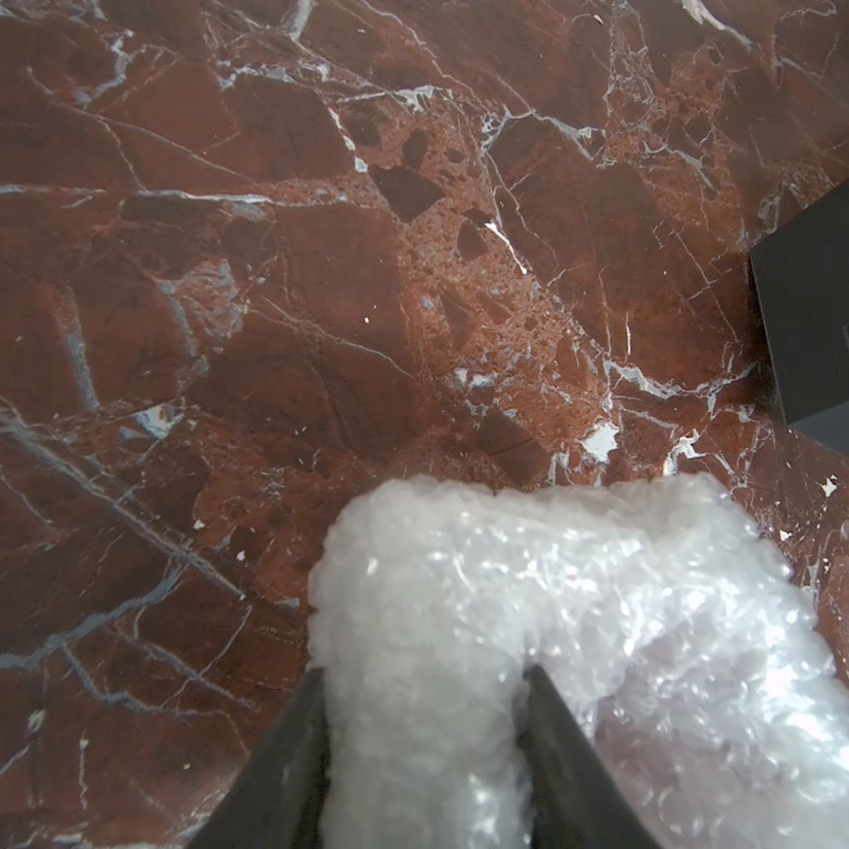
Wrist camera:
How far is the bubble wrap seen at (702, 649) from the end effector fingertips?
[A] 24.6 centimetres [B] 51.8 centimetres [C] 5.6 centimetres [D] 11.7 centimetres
C
